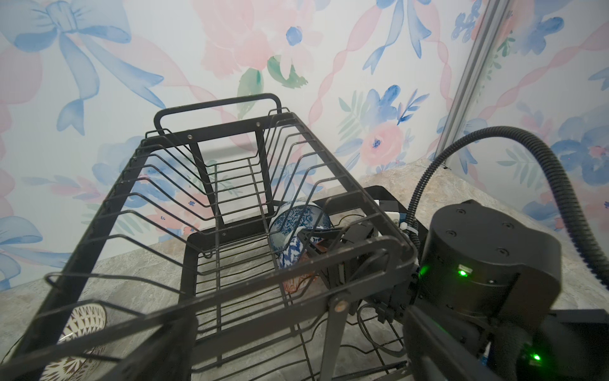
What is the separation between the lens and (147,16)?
307 millimetres

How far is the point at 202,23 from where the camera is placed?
332 mm

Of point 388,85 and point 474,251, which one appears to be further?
point 388,85

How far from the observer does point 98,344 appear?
76 mm

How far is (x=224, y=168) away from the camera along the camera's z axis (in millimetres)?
467

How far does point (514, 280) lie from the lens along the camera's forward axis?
0.130 m

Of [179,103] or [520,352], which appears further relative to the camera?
[179,103]

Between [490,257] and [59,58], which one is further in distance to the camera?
[59,58]

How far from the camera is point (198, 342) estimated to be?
0.335 ft

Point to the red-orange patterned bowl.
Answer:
(294, 283)

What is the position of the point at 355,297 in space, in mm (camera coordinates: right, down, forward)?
(31, 53, 118)

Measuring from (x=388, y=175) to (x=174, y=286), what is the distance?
57.7 cm

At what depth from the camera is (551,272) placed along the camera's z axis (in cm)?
11.9

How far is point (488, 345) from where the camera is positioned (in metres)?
0.171

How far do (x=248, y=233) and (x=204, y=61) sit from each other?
0.305m

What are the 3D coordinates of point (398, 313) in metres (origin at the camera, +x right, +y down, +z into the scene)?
(0.093, 0.103, 0.200)

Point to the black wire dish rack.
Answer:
(214,105)

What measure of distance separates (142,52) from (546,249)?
0.495 meters

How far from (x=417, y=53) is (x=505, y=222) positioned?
0.489 m
